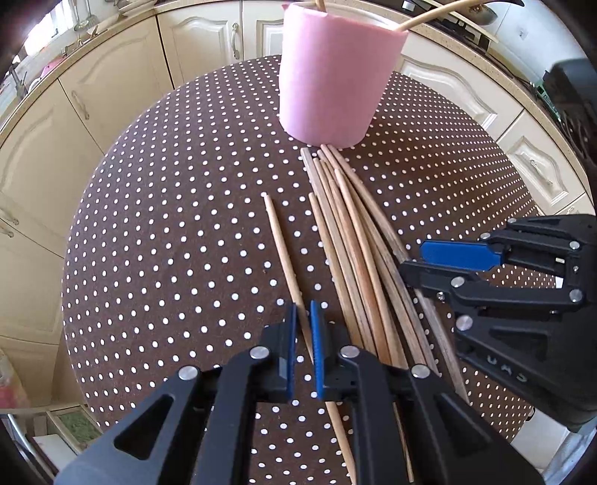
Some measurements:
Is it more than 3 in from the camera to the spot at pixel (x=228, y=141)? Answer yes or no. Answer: Yes
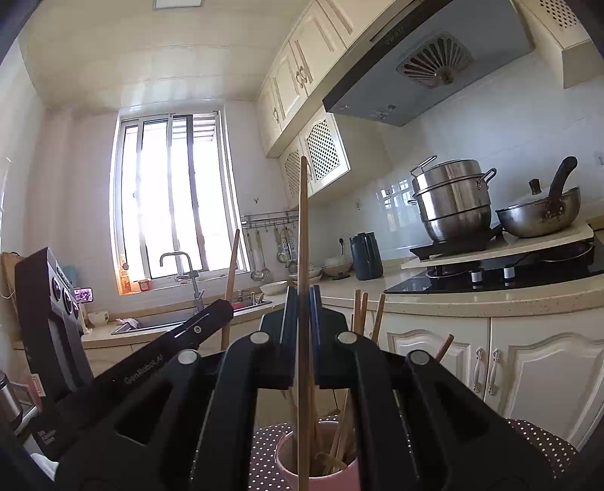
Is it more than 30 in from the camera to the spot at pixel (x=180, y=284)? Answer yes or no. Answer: Yes
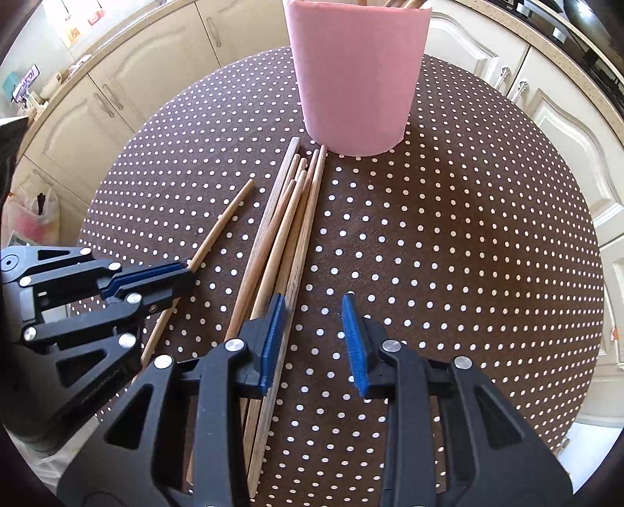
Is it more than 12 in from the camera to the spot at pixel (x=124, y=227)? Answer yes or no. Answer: No
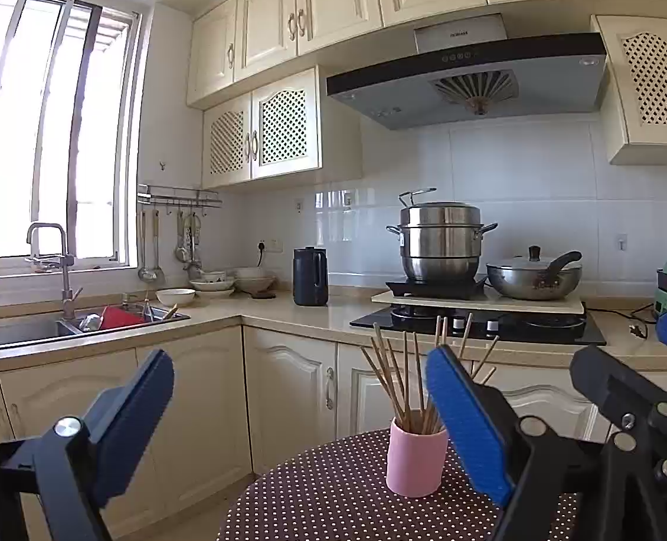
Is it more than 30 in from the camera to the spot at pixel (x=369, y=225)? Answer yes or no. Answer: Yes
